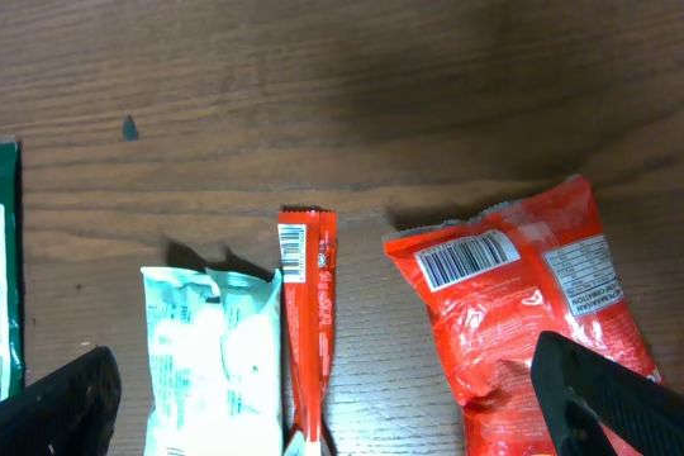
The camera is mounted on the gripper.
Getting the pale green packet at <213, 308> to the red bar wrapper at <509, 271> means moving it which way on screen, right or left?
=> Right.
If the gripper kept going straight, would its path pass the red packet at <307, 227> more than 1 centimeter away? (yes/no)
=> Yes.
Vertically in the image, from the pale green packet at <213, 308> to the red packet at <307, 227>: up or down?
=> Up.
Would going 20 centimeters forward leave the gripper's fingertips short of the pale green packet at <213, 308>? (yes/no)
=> No.
